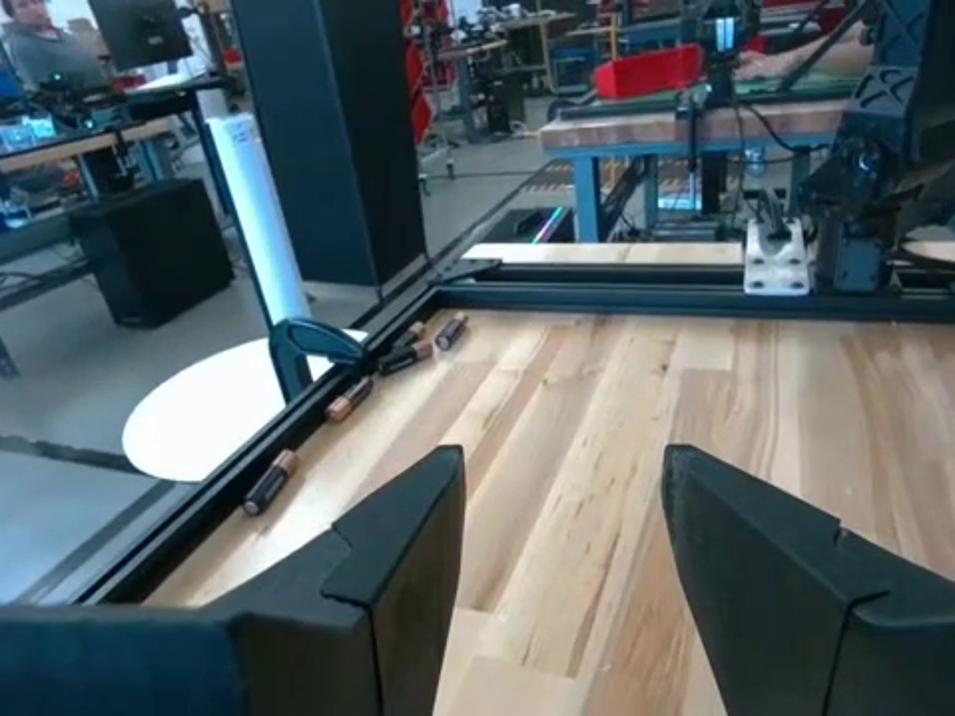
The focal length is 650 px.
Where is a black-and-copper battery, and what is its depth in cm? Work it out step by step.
Location: (282, 469)
Edges: (247, 514), (294, 455)
Size in pixels = sqrt((294 - 247)^2 + (514 - 455)^2) = 75 px
Physical size: about 4.8 cm
Depth = focal length * physical size / size in pixels = 650 * 4.8 / 75 = 41.6 cm
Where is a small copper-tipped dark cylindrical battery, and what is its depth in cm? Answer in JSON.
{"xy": [343, 405], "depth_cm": 46.9}
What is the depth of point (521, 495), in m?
0.374
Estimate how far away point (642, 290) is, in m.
0.564
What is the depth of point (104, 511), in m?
1.875
